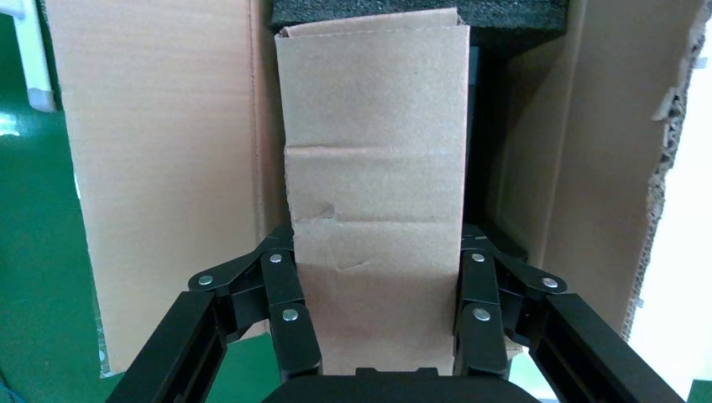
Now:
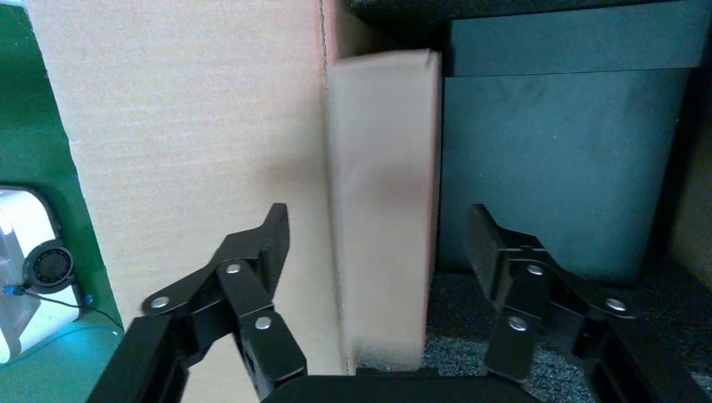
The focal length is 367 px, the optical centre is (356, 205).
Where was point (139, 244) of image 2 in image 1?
[112, 174]
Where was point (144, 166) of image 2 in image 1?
[123, 115]
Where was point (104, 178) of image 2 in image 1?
[89, 121]
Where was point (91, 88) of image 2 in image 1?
[89, 56]
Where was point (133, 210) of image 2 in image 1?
[110, 147]
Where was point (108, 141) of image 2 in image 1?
[97, 94]
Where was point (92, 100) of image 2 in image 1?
[88, 64]
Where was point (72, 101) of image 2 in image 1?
[72, 63]
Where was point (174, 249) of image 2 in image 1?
[139, 180]
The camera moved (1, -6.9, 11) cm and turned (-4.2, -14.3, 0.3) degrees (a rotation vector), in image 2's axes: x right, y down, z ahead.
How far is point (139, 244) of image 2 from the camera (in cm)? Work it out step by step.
Match in image 1: (112, 174)
Lens distortion: small
Corrected for the turn = (112, 174) rotated by (4.2, 14.3, -0.3) degrees = (226, 153)
Disparity in y = 153 - 244 = -91 px
Pixels from centre = 153 - 205 = -52 px
Depth = (focal length * move down - pixels from centre * move ahead) / disparity = (367 * (-6.9) - (-52) * 11) / (-91) = (-2532.3 - (-572)) / (-91) = -1960.3 / (-91) = 21.5 cm
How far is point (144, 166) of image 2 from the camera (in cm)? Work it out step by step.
Match in image 1: (123, 115)
Lens distortion: small
Corrected for the turn = (123, 115) rotated by (4.2, 14.3, -0.3) degrees = (232, 99)
Disparity in x = 232 - 144 = 88 px
Pixels from centre = 232 - 356 = -124 px
Depth = (focal length * move right - pixels from centre * move ahead) / disparity = (367 * 1 - (-124) * 11) / 88 = (367 - (-1364)) / 88 = 1731 / 88 = 19.7 cm
